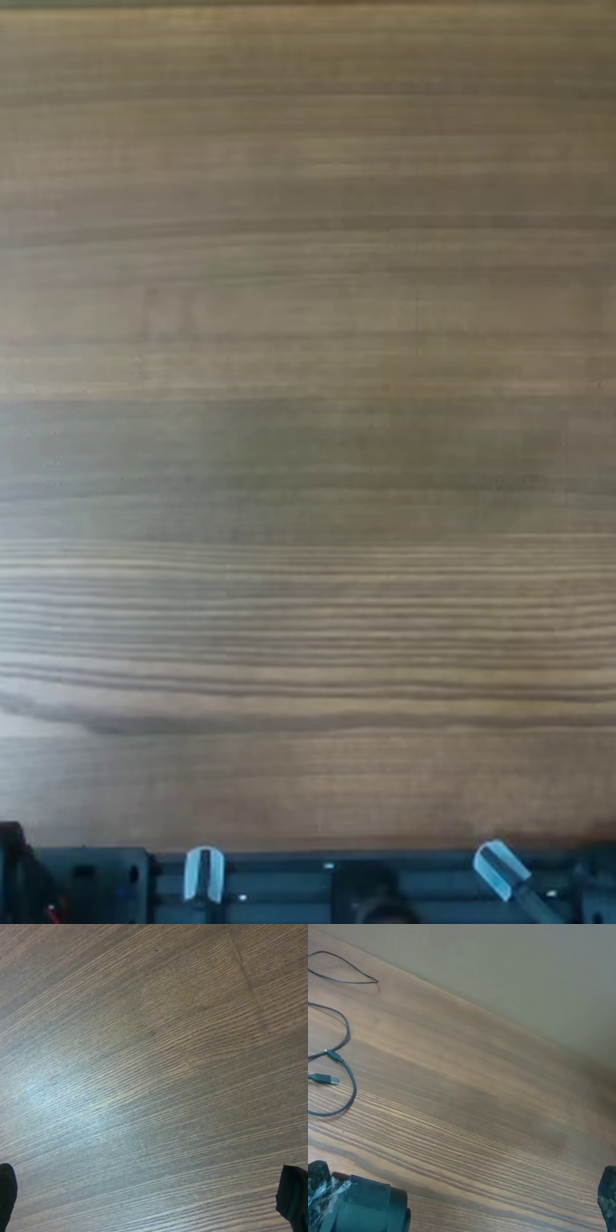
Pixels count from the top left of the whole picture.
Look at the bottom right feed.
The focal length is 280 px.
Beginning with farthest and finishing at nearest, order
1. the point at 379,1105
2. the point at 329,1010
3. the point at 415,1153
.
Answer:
1. the point at 329,1010
2. the point at 379,1105
3. the point at 415,1153

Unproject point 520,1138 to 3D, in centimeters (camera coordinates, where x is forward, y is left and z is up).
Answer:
(58.2, -12.3, -12.6)

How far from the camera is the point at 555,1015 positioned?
921 millimetres

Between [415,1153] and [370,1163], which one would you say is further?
[415,1153]

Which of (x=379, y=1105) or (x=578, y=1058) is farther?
(x=578, y=1058)

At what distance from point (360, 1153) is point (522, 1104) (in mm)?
385

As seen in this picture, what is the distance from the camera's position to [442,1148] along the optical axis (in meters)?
0.482

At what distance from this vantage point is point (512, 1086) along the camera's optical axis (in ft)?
2.271

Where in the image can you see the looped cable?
(323, 1078)

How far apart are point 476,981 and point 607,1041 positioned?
512 mm

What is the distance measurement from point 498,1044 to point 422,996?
0.256 meters

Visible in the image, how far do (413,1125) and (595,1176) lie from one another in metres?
0.418

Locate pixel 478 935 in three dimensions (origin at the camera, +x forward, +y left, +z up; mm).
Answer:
(775, -46, 396)

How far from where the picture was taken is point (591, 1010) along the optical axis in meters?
0.898

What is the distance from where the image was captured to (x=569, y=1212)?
0.508m

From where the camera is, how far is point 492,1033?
825mm

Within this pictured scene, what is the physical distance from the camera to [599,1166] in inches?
24.99

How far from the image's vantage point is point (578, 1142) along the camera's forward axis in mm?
658
